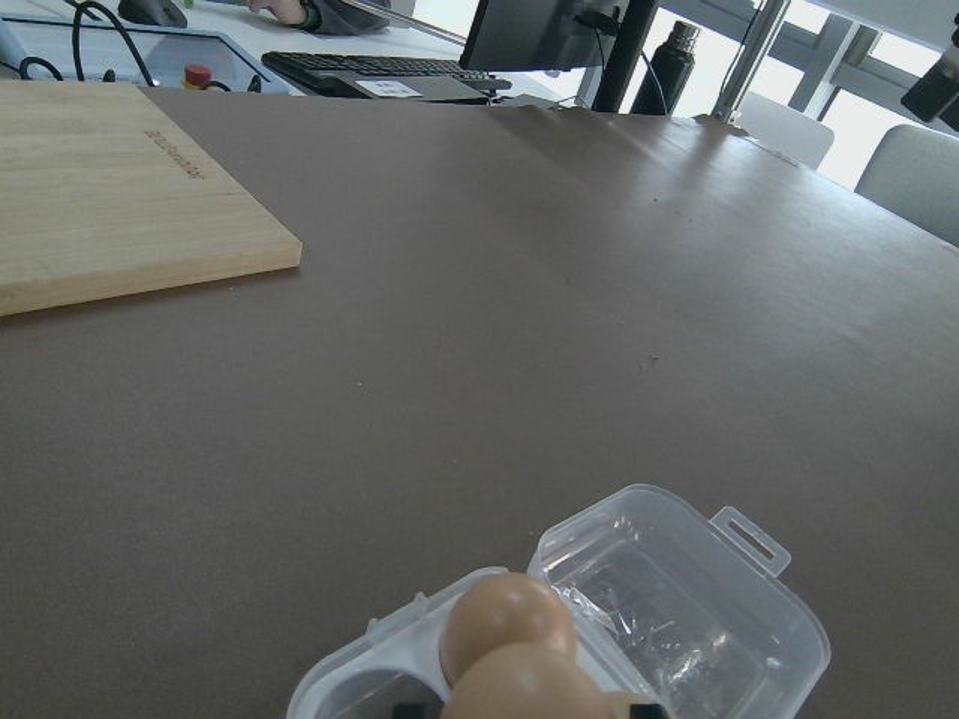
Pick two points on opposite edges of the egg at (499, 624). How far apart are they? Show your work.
Actual size ≈ 3.9 cm
Edge pixels: (440, 638), (566, 609)
Size in pixels = √((566 - 440)² + (638 - 609)²) = 129 px
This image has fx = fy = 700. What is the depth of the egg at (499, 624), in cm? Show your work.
Depth = focal length × actual size / size in pixels = 700 × 3.9 / 129 = 21.2 cm
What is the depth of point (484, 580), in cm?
22.4
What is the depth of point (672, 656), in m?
0.28
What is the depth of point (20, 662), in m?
0.21
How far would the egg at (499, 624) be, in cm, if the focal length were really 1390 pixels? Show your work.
Depth = focal length × actual size / size in pixels = 1390 × 3.9 / 129 = 42.0 cm
